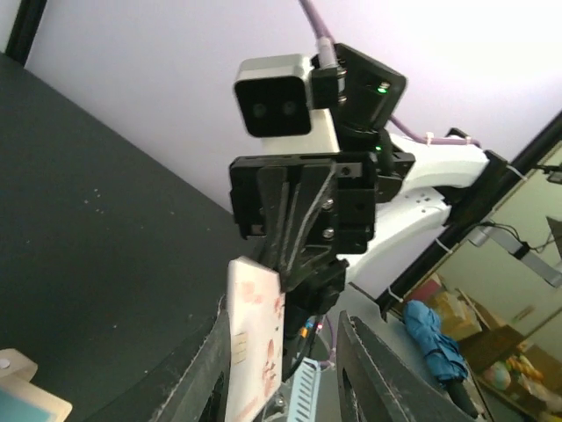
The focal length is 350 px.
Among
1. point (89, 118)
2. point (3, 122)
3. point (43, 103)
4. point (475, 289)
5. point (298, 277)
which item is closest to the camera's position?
point (298, 277)

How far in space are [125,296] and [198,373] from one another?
1.286ft

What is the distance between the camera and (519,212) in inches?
89.08

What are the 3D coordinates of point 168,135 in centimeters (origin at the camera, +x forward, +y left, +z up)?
(79.1, 26.2, 17.9)

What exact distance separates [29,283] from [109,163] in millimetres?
313

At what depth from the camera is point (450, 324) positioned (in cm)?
274.0

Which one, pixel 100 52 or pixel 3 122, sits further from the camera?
pixel 100 52

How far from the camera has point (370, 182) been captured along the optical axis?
228 mm

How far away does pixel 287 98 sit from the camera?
195 millimetres

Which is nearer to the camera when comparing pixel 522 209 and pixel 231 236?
pixel 231 236

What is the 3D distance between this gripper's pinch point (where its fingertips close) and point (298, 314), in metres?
0.410

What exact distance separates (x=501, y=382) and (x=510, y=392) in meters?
0.132

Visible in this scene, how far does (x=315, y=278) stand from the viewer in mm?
440

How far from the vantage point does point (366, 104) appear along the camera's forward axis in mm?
272

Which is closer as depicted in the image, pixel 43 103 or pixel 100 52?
pixel 43 103

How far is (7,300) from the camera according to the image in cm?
32.2

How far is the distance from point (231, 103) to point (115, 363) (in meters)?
0.569

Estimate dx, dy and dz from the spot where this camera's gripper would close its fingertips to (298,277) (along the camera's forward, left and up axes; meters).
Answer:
(0.084, -0.008, 0.000)

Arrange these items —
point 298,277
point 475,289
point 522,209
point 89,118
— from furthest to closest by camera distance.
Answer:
point 475,289
point 522,209
point 89,118
point 298,277

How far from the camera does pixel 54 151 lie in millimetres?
539

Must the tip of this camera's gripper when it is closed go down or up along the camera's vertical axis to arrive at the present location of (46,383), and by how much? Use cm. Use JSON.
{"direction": "down", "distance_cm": 11.1}

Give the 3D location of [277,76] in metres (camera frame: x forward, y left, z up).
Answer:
(0.185, 0.002, 0.074)

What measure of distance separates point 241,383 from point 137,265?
38.8cm

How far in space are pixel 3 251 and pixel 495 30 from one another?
825mm

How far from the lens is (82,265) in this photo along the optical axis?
1.325 ft

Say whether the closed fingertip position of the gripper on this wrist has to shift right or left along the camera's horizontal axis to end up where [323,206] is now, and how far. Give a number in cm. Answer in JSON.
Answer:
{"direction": "right", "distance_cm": 2.4}

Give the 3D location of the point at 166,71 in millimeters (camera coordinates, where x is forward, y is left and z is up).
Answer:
(748, 252, 310)
